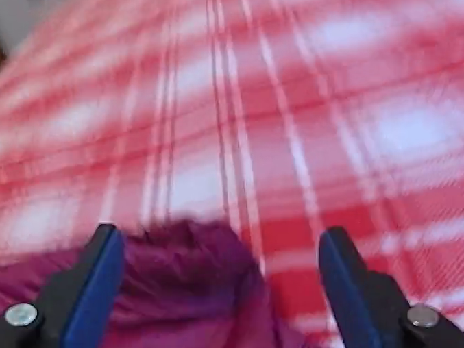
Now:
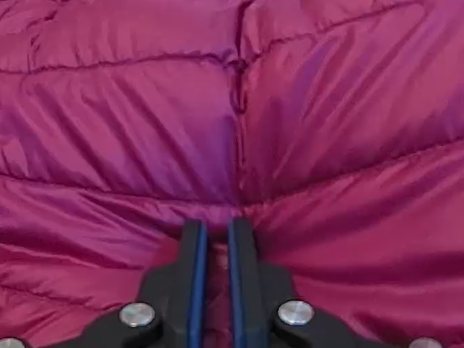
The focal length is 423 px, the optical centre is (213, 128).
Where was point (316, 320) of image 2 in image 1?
on the gripper
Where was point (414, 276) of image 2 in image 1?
out of view
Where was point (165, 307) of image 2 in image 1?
on the gripper
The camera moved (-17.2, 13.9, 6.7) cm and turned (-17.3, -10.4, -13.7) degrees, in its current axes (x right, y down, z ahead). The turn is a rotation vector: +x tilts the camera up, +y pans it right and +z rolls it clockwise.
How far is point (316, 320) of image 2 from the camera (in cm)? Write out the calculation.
Same point in image 1: it moves with the camera, so can't triangulate
Estimated depth ~ 7.1 cm
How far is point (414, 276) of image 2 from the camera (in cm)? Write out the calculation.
Same point in image 1: out of view, so can't triangulate
Estimated depth ~ 8.3 cm
